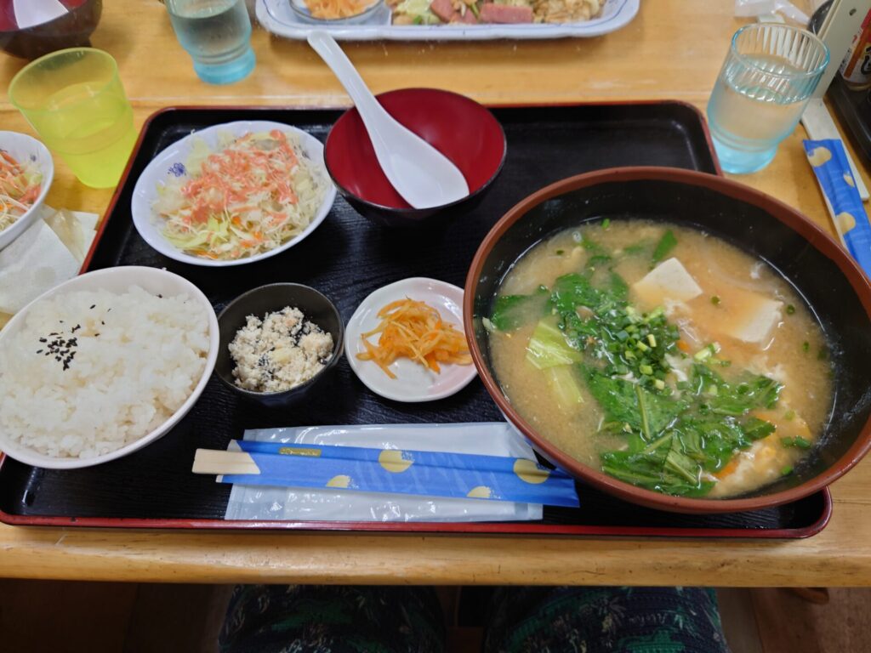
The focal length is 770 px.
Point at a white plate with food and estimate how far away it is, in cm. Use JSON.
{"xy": [233, 193], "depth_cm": 51.8}
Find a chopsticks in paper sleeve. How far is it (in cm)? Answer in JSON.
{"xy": [389, 472], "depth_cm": 41.0}
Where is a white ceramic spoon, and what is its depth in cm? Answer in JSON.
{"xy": [395, 139], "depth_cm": 52.9}
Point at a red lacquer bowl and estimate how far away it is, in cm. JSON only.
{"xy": [434, 127], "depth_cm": 54.3}
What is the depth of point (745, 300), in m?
0.43
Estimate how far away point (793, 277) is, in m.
0.43
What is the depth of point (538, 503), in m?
0.40
